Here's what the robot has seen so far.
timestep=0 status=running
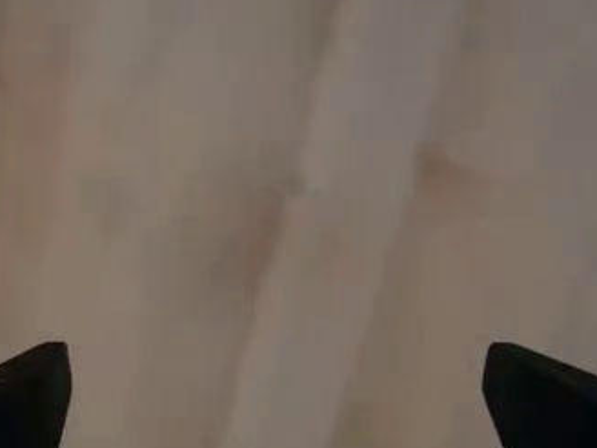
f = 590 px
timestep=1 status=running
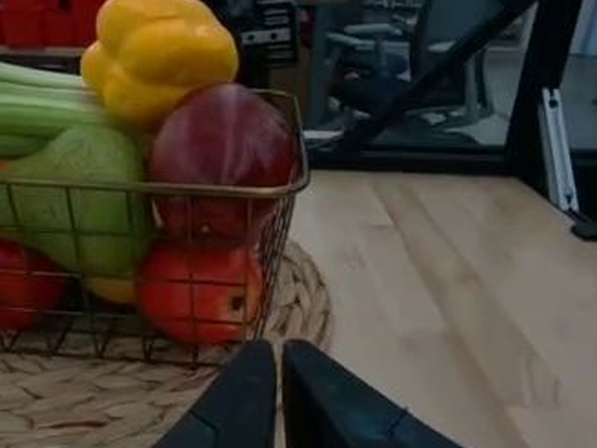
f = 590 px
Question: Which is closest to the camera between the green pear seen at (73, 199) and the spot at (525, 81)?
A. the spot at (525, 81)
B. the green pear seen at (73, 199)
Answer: B

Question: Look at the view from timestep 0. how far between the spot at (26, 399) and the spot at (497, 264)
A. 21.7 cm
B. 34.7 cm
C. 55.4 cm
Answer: A

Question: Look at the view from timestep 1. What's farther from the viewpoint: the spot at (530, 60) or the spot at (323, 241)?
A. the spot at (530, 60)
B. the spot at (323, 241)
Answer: A

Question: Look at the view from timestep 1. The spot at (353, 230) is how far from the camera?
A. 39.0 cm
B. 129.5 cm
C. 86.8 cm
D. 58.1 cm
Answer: D

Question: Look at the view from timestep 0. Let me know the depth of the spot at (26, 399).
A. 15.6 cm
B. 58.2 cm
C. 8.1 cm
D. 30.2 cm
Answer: C

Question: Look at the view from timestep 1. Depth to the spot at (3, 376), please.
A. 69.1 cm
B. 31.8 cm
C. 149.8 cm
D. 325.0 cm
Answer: B

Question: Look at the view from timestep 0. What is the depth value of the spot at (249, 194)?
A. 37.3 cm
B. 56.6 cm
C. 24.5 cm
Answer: C

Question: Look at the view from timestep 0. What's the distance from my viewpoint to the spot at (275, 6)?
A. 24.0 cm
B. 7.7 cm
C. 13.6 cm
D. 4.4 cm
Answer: A

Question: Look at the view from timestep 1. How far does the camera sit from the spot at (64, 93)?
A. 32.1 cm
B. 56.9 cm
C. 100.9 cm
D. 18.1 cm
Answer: A

